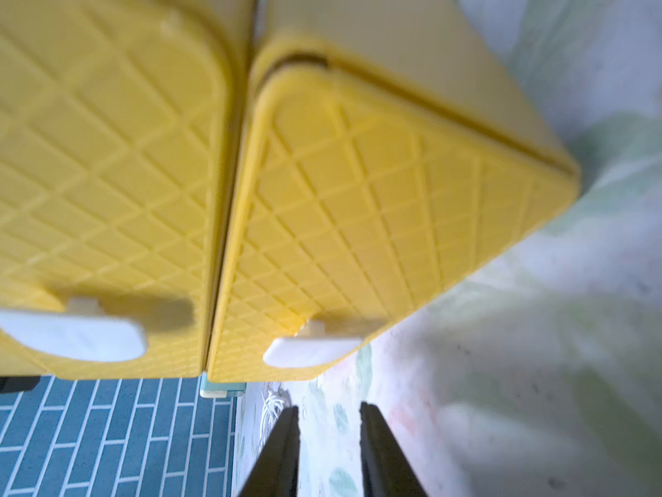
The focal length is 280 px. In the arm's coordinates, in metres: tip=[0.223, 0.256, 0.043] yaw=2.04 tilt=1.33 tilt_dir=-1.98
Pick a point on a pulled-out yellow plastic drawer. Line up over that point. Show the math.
Pulled-out yellow plastic drawer: at (82, 99)
Where the gripper would land: (412, 413)
Offset right in the image ≈ 0.061 m (measured parallel to the ground, though from here the point appears left of the landing spot)
Offset up in the image ≈ 0.045 m
Image right, in the arm's axes = (cos(yaw), sin(yaw)) = (cos(2.04), sin(2.04)) = (-0.452, 0.892)
Image up, in the arm's axes = (-sin(yaw), cos(yaw)) = (-0.892, -0.452)
Move = offset right × image right + offset up × image up = 0.061 × (-0.452, 0.892) + 0.045 × (-0.892, -0.452) = (-0.068, 0.034) m
Goal = tip + move = (0.223, 0.256) + (-0.068, 0.034) = (0.155, 0.290) m
Distance to move = √((-0.068)² + 0.034²) = 0.076 m
Lined up already (within 0.02 m)? 0.076 ≥ 0.02, so no
